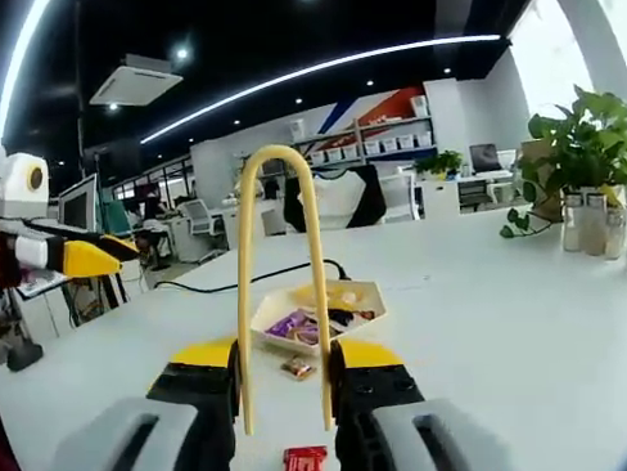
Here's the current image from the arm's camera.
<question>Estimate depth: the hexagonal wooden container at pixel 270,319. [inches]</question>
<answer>16.7 in, roughly.</answer>
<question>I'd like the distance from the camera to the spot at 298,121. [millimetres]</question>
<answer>5048 mm.</answer>
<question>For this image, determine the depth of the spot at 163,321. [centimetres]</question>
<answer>It's 47.6 cm away.</answer>
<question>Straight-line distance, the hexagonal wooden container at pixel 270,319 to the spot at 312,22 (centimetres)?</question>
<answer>They're about 336.5 cm apart.</answer>
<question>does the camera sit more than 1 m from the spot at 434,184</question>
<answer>Yes.</answer>
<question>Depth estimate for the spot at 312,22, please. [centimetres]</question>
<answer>That's 249.0 cm.</answer>
